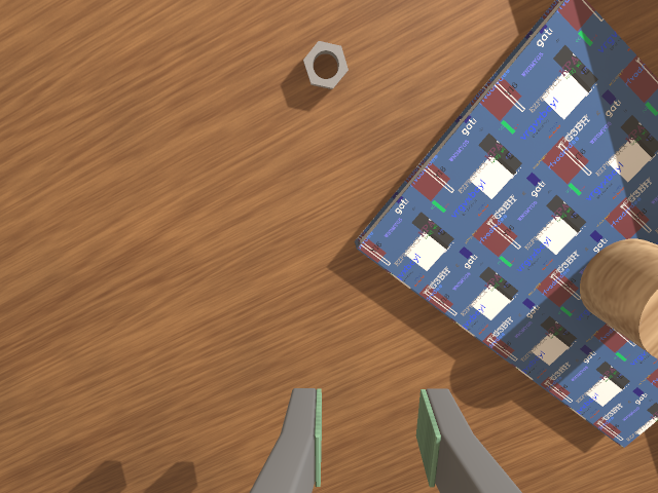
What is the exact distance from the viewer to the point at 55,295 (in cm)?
23.6

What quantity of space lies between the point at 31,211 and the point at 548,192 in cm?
28.1

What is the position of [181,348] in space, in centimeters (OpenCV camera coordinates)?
(-9.2, 6.4, 25.0)

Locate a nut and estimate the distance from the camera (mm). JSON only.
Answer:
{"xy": [335, 54], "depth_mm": 192}

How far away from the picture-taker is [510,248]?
0.222m

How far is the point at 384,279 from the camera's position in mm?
240

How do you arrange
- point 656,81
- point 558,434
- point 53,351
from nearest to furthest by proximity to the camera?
point 656,81 < point 53,351 < point 558,434

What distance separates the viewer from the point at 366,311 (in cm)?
24.7

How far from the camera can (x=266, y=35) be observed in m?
0.198

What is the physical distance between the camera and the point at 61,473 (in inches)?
10.88

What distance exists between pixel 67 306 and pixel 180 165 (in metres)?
0.112

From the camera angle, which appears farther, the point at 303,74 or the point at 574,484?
the point at 574,484

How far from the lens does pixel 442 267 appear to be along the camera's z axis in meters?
0.224

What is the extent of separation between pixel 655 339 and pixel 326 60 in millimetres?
210

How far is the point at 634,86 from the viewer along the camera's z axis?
0.649ft

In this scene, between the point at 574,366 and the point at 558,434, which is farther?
the point at 558,434

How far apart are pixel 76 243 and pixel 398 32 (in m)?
0.208

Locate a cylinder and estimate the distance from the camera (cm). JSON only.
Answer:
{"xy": [625, 290], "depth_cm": 19.8}

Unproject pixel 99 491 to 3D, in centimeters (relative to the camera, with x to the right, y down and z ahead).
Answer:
(-16.2, 17.3, 28.2)

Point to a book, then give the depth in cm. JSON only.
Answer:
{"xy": [540, 214], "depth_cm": 21.6}
